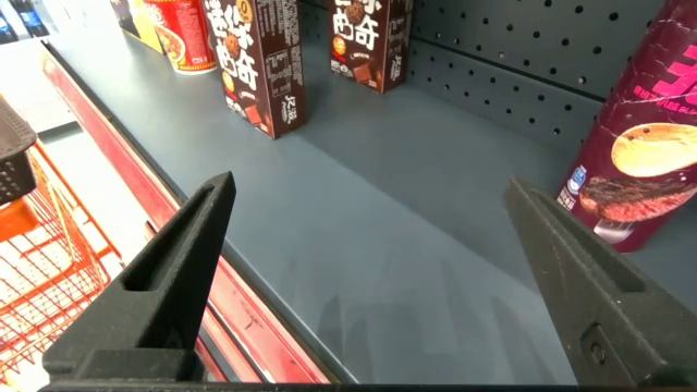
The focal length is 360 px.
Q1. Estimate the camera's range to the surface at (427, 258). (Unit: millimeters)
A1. 243

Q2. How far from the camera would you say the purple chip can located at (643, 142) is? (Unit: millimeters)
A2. 205

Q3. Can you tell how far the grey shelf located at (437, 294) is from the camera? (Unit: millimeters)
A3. 225

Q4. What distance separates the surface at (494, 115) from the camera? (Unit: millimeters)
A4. 362

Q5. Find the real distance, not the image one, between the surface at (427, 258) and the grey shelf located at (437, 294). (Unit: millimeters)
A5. 26

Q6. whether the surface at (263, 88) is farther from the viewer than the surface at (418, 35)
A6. no

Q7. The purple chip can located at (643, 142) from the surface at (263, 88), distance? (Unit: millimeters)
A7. 271

